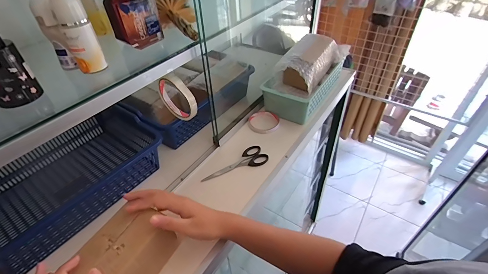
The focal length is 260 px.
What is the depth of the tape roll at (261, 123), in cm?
68.0
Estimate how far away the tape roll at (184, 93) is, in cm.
47.2
